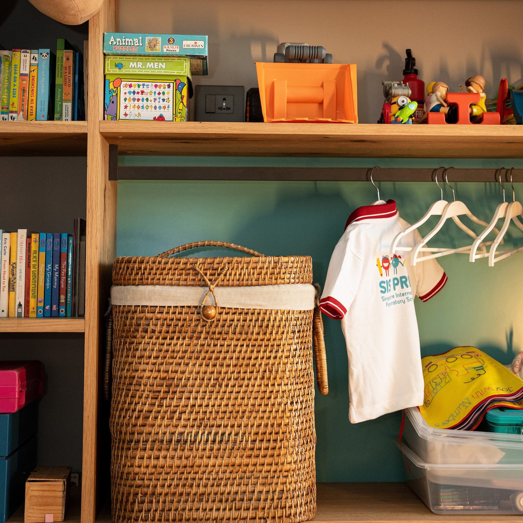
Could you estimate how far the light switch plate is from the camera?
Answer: 1.60 meters
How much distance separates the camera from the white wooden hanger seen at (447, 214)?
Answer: 1.62 meters
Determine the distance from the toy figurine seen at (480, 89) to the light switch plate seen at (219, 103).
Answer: 0.60 meters
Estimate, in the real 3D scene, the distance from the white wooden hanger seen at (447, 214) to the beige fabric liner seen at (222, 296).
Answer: 0.57 meters
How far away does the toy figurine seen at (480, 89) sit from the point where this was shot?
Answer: 1.64 meters
